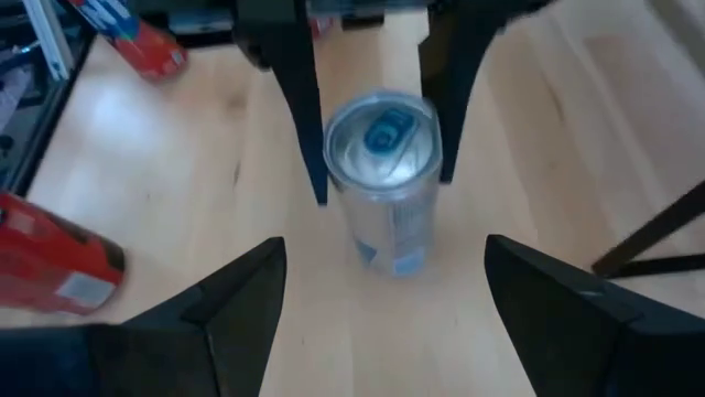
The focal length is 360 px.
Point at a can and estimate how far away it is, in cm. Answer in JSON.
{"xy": [62, 264], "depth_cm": 23.8}
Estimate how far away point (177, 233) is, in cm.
30.8
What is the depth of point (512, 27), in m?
0.360
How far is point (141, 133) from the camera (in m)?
0.375
